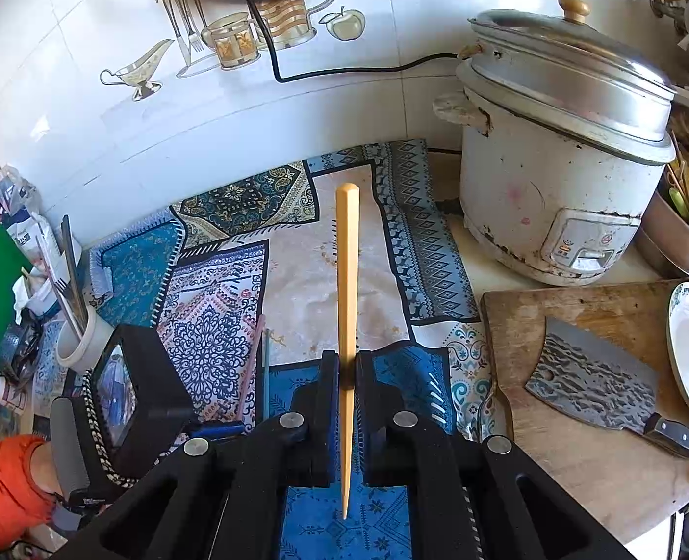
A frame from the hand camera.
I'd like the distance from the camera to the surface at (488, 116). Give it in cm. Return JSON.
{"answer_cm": 22.0}

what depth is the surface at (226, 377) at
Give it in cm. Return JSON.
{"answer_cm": 30.8}

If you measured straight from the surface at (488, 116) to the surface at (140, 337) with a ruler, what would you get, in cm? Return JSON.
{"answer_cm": 32.2}

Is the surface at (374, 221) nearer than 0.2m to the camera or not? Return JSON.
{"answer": false}

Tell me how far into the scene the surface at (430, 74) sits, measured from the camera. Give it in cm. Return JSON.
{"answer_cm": 32.5}

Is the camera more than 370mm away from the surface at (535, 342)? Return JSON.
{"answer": false}

